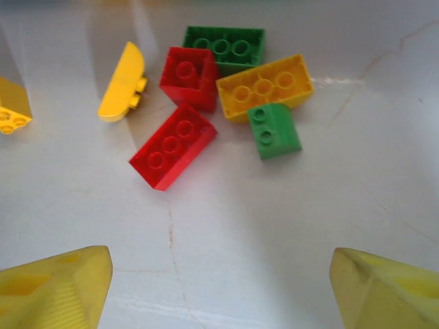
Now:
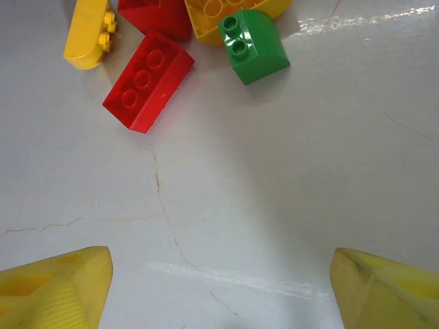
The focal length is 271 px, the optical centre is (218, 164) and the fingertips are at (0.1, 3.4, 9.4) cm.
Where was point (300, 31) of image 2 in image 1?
[311, 121]
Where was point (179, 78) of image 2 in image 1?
[202, 146]
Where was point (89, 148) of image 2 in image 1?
[103, 196]
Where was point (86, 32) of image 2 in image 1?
[120, 94]
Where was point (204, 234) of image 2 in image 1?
[212, 291]
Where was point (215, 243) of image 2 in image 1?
[222, 302]
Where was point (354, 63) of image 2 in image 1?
[355, 155]
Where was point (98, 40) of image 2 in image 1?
[129, 101]
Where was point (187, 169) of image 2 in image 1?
[201, 229]
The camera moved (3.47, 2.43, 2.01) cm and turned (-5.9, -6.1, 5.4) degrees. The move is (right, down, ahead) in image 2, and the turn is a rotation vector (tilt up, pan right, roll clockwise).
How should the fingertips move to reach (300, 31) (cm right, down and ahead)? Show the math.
Match in image 1: (311, 121)
Lens distortion: small
Corrected for the turn = (311, 121) rotated by (5.9, 6.1, -5.4) degrees = (341, 79)
Parallax in y = 79 − 31 = 48 px
Pixels from centre = 79 − 164 = -85 px
Depth = (focal length × move down − pixels from centre × move ahead) / parallax = (271 × 2.43 − (-85) × 2.01) / 48 = (658.53 − (-170.85)) / 48 = 829.38 / 48 = 17.3 cm
Right of the camera = (x − centre x) × depth / focal length = (300 − 218) × 17.3 / 271 = 5.2 cm
Down from the camera = (y − centre y) × depth / focal length = (31 − 164) × 17.3 / 271 = -8.5 cm
From the fingertips = (right, down, depth) − fingertips = (5.2, -8.5, 17.3) − (0.1, 3.4, 9.4) = (5.1, -11.9, 7.9) cm
Between the fingers? no
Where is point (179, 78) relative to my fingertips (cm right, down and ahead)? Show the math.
Match in image 1: (202, 146)
Lens distortion: small
Corrected for the turn = (202, 146) rotated by (5.9, 6.1, -5.4) degrees = (228, 118)
Parallax in x = 228 − 179 = 49 px
Pixels from centre = 228 − 218 = 10 px
Depth = (focal length × move right − pixels from centre × move ahead) / parallax = (271 × 3.47 − 10 × 2.01) / 49 = (940.37 − 20.1) / 49 = 920.27 / 49 = 18.8 cm
Right of the camera = (x − centre x) × depth / focal length = (179 − 218) × 18.8 / 271 = -2.7 cm
Down from the camera = (y − centre y) × depth / focal length = (78 − 164) × 18.8 / 271 = -6.0 cm
From the fingertips = (right, down, depth) − fingertips = (-2.7, -6.0, 18.8) − (0.1, 3.4, 9.4) = (-2.8, -9.4, 9.4) cm
Between the fingers? no
